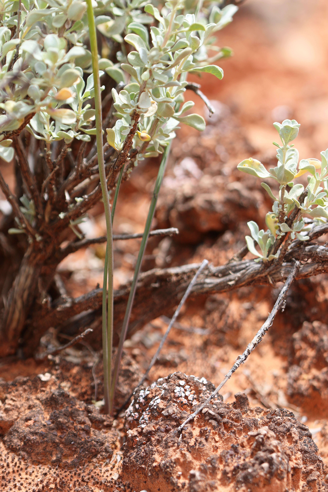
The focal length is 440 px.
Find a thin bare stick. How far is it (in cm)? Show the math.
Pixel: (251, 344)
Edge pixels: (180, 440), (298, 262)
Size in pixels = sqrt((298 - 180)^2 + (440 - 262)^2) = 214 px
Actual size ≈ 8.3 cm
Distance = focal length * actual size / size in pixels = 440 * 8.3 / 214 = 17.1 cm
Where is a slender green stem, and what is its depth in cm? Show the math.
Pixel: (138, 268)
Edge pixels: (110, 400), (169, 144)
Size in pixels = sqrt((169 - 110)^2 + (400 - 144)^2) = 263 px
Actual size ≈ 12.1 cm
Distance = focal length * actual size / size in pixels = 440 * 12.1 / 263 = 20.2 cm
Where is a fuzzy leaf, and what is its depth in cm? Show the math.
Pixel: (253, 168)
Edge pixels: (239, 162), (272, 176)
Size in pixels = sqrt((272 - 239)^2 + (176 - 162)^2) = 36 px
Actual size ≈ 1.5 cm
Distance = focal length * actual size / size in pixels = 440 * 1.5 / 36 = 18.3 cm
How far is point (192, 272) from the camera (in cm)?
22.9
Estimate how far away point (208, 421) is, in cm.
17.4
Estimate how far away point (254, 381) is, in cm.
26.5
